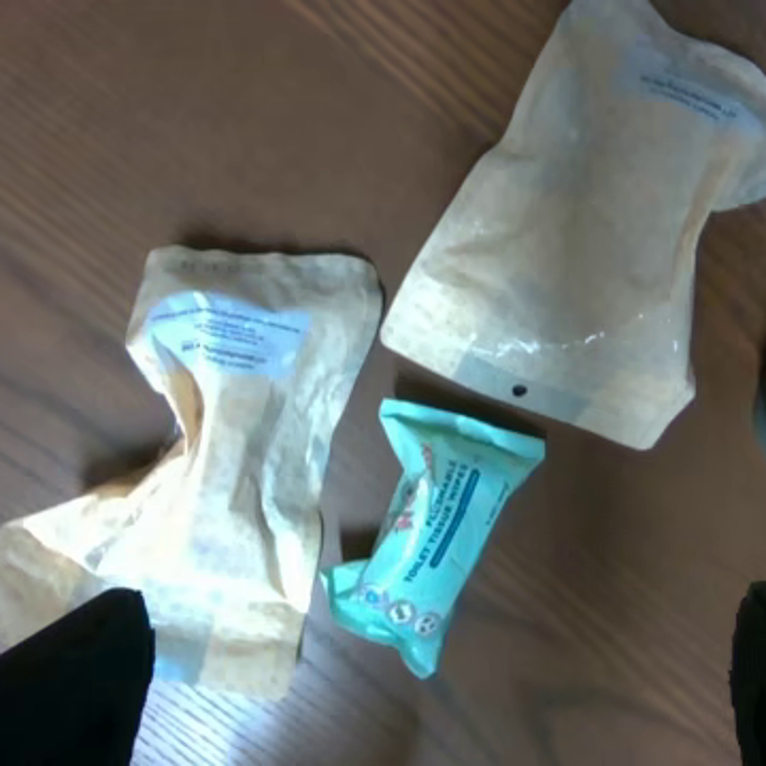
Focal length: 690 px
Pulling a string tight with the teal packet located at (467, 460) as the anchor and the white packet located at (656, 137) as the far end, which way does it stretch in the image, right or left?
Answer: right
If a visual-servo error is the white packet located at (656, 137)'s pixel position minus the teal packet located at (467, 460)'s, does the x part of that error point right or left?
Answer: right
